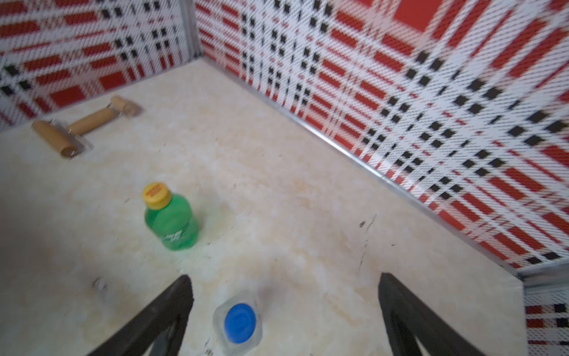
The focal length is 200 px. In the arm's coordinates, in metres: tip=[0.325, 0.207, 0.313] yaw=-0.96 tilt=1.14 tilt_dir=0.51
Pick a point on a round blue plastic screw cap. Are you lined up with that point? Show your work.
Round blue plastic screw cap: at (240, 323)
Where the gripper would land if lowered straight down: (257, 317)
Error right in the image ~ -0.018 m
Error up in the image ~ -0.005 m
Image right, in the arm's axes = (cos(yaw), sin(yaw)) = (cos(-0.96), sin(-0.96)) = (0.574, -0.819)
Image up, in the arm's axes = (-sin(yaw), cos(yaw)) = (0.819, 0.574)
Move = error right * image right + error up * image up = -0.018 * (0.574, -0.819) + (-0.005) * (0.819, 0.574) = (-0.014, 0.012) m
New position = tip + move = (0.325, 0.207) + (-0.014, 0.012) = (0.311, 0.219) m
Length of the move = sqrt((-0.014)**2 + 0.012**2) = 0.018 m
Lined up (within 0.02 m)? 0.018 < 0.02, so yes
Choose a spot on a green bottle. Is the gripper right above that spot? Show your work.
Green bottle: at (169, 217)
Where the gripper would land if lowered straight down: (257, 317)
Error right in the image ~ -0.135 m
Error up in the image ~ 0.111 m
Image right, in the arm's axes = (cos(yaw), sin(yaw)) = (cos(-0.96), sin(-0.96)) = (0.574, -0.819)
Image up, in the arm's axes = (-sin(yaw), cos(yaw)) = (0.819, 0.574)
Move = error right * image right + error up * image up = -0.135 * (0.574, -0.819) + 0.111 * (0.819, 0.574) = (0.013, 0.174) m
New position = tip + move = (0.325, 0.207) + (0.013, 0.174) = (0.338, 0.381) m
Length of the move = sqrt(0.013**2 + 0.174**2) = 0.174 m
Lined up (within 0.02 m)? 0.174 >= 0.02, so no
